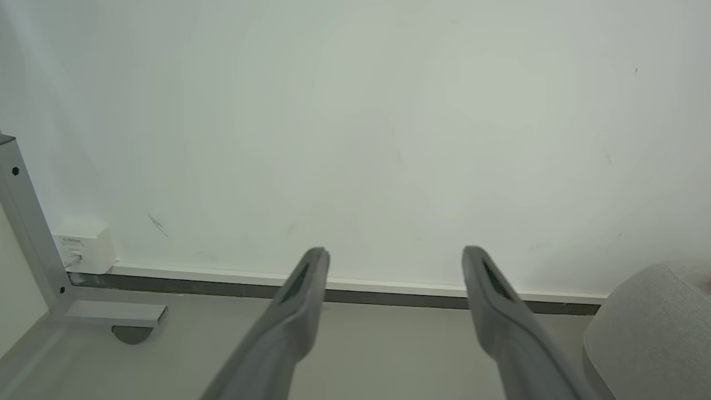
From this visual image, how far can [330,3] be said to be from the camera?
1.763ft

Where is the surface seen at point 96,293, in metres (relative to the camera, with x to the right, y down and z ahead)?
(-0.543, 0.196, 0.712)

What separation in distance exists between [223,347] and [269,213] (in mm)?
281

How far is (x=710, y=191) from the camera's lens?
2.167ft

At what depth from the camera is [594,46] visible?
551mm

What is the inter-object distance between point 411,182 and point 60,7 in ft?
2.061

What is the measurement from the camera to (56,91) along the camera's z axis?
592 millimetres

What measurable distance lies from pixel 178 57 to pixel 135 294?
1.654ft

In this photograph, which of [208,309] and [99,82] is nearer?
[99,82]

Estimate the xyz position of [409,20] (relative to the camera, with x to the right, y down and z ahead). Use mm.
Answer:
(87, -285, 545)

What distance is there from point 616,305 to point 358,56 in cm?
62.4

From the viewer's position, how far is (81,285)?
0.710 metres

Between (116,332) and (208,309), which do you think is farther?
(208,309)

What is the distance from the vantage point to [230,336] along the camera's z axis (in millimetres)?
678

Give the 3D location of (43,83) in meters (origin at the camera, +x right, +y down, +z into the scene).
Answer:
(-0.515, -0.193, 0.587)

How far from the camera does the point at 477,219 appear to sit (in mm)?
698

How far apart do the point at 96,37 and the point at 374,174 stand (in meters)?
0.496

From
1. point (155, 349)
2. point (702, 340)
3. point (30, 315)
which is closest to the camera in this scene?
point (702, 340)

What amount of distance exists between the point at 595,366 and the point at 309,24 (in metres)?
0.776

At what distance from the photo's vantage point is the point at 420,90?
58.9 cm

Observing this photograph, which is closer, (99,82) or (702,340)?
(702,340)

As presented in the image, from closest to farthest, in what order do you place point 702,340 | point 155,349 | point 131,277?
1. point 702,340
2. point 155,349
3. point 131,277

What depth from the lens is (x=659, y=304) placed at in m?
0.452
